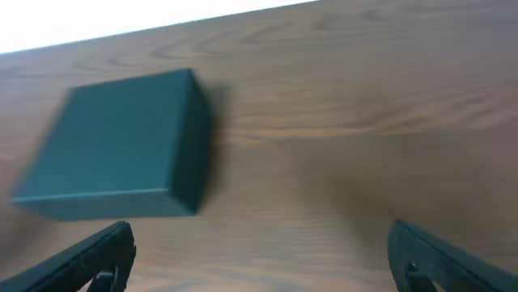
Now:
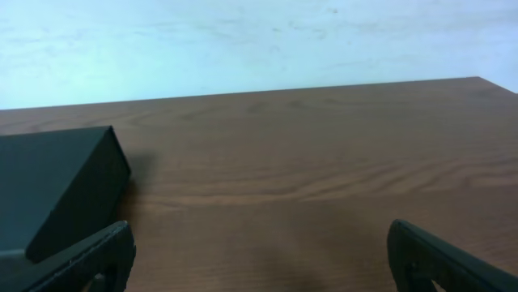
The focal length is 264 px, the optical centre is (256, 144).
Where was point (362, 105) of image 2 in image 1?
[456, 11]
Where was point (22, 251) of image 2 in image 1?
[164, 189]
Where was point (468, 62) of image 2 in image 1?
out of view
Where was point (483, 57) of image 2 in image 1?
out of view
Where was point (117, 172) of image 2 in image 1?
[204, 109]
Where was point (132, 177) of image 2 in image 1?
[213, 110]
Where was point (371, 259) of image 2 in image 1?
[445, 195]
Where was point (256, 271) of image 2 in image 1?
[337, 200]
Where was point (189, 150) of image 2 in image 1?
[261, 79]
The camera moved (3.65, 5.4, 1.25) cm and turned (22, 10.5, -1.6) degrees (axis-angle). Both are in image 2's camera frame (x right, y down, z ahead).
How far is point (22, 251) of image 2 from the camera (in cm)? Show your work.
Match in image 1: (164, 189)
Lens distortion: small
Without the rotation = (164, 189) rotated by (-22, -10.5, 1.6) degrees = (80, 314)
Disparity in y = 314 - 251 = 63 px
Pixels from centre = 314 - 144 = 170 px
Depth = (focal length * move down - pixels from centre * move ahead) / disparity = (264 * 5.4 - 170 * 1.25) / 63 = (1425.6 - 212.5) / 63 = 1213.1 / 63 = 19.3 cm
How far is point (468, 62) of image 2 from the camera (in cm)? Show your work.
Match in image 1: out of view, so can't triangulate
Estimated depth: about 61.0 cm
